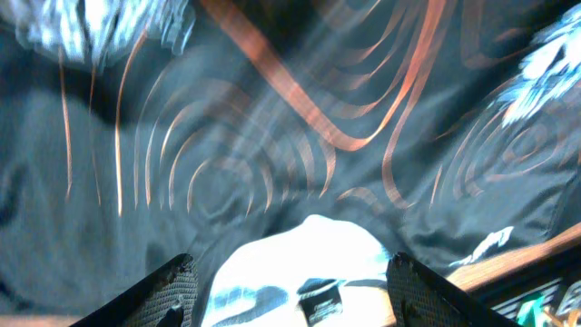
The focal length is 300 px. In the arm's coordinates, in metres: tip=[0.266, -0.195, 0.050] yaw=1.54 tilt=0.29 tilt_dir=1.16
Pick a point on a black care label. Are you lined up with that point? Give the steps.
Black care label: pixel (321, 304)
Going straight down, the gripper lands at: (257, 168)
Error right in the image ≈ 0.043 m
Error up in the image ≈ -0.134 m
Image right, in the arm's axes = (cos(yaw), sin(yaw)) = (cos(1.54), sin(1.54)) = (0.031, 1.000)
Image up, in the arm's axes = (-sin(yaw), cos(yaw)) = (-1.000, 0.031)
Move = error right · image right + error up · image up = 0.043 · (0.031, 1.000) + (-0.134) · (-1.000, 0.031) = (0.135, 0.039) m
Target = tip + move = (0.266, -0.195) + (0.135, 0.039) = (0.401, -0.156) m
Length of the move = √(0.135² + 0.039²) = 0.141 m
Lined up (within 0.02 m)? 0.141 ≥ 0.02, so no
